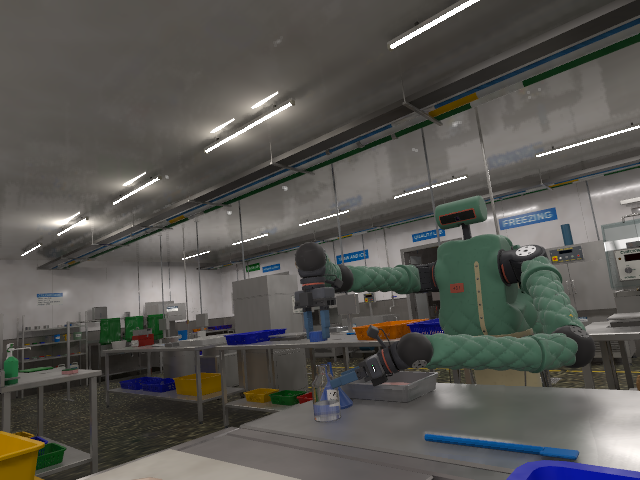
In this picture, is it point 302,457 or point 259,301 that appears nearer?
point 302,457

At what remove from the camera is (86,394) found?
788.7 cm

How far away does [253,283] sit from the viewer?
17.718ft

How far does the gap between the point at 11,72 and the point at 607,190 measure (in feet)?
23.785

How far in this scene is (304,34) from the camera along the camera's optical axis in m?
2.582

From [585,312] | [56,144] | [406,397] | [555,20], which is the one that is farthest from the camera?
[585,312]

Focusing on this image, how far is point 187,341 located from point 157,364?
5.763 metres

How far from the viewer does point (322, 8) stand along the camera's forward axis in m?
2.374

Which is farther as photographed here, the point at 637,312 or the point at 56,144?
the point at 56,144

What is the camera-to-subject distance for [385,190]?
6393 millimetres

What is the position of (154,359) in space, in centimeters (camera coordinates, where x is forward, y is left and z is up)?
(1020.7, 404.7, -292.2)

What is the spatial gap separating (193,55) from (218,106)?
682 mm

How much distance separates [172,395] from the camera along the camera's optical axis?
5.285 metres

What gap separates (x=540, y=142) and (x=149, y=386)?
19.595ft

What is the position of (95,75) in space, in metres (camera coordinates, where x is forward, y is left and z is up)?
(2.774, 1.492, 1.093)

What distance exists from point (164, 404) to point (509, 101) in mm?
5874

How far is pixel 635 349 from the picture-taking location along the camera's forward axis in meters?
5.853

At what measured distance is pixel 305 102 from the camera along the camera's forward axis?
3428mm

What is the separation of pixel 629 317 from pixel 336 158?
2.769 meters

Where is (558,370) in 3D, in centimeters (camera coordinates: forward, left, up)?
(556.6, -318.0, -174.0)

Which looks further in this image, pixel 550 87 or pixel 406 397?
pixel 550 87

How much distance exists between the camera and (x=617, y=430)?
793 millimetres

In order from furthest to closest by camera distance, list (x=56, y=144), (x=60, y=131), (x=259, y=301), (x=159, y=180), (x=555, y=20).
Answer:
(x=259, y=301) > (x=159, y=180) > (x=56, y=144) > (x=60, y=131) > (x=555, y=20)
